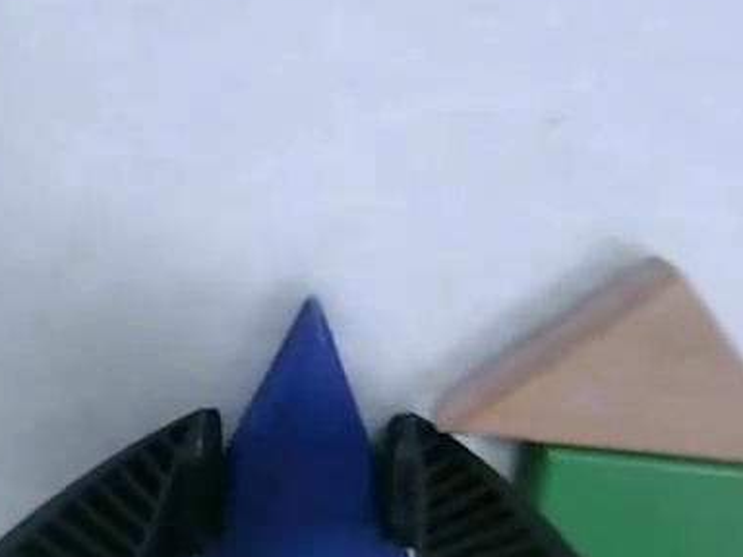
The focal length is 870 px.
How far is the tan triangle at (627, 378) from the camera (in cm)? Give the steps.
Actual size ≈ 2.3 cm
Edges: (620, 450), (639, 262)
Size in the image = √((639 - 620)² + (450 - 262)²) = 189 px
Distance from the camera = focal length · actual size / size in the image = 870 · 2.3 / 189 = 10.6 cm
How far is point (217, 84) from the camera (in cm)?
9.8
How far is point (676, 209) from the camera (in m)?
0.10
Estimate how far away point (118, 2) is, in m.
0.10
